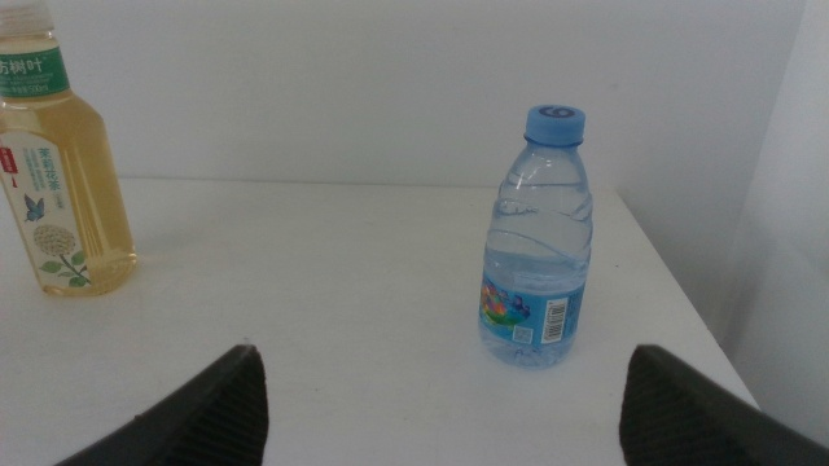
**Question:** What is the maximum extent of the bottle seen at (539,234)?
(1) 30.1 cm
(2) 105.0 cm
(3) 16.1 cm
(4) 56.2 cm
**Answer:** 3

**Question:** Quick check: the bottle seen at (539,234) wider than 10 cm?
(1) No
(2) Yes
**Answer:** 1

